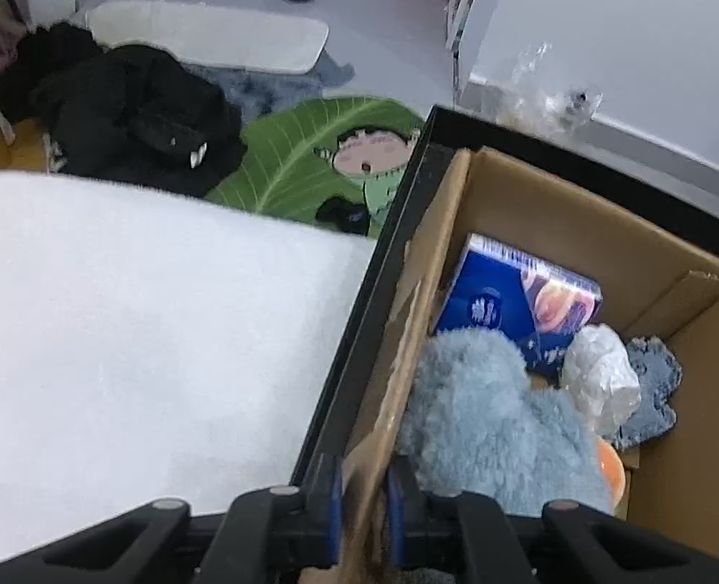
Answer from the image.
From where this photo was taken, how far away is pixel (629, 95) (millimeters)?
~1072mm

Q: distance between pixel (396, 262) and pixel (497, 72) (millimeters)?
~944mm

Which one is closer to the lens, pixel (497, 72) or pixel (396, 262), in this image?
pixel (396, 262)

I'd like the distance from the camera to pixel (286, 341). [millimeters]
~265mm

Determine whether pixel (609, 284) is positioned at a distance of less than 150mm from the camera. Reply YES or NO.
NO

